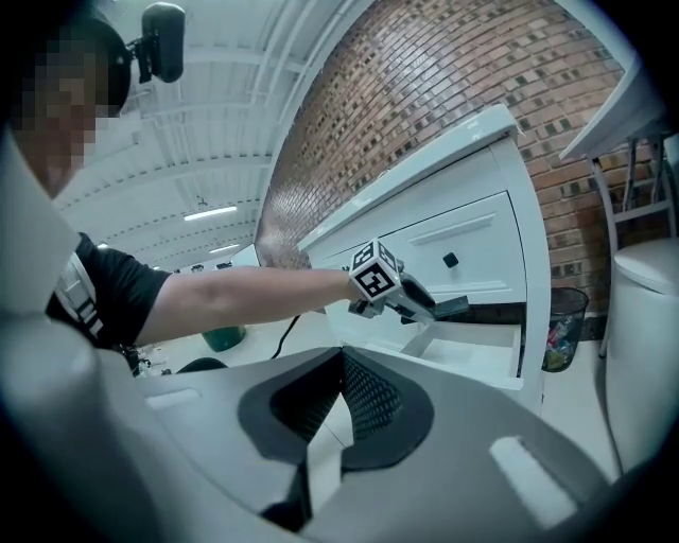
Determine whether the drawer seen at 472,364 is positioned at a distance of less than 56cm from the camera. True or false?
true
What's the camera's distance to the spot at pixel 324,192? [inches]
about 59.7in
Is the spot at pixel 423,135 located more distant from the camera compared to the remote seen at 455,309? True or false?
true
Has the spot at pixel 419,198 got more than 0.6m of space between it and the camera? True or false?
false
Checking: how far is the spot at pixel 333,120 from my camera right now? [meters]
about 1.107m
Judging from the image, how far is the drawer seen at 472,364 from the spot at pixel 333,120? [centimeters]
about 178.5cm
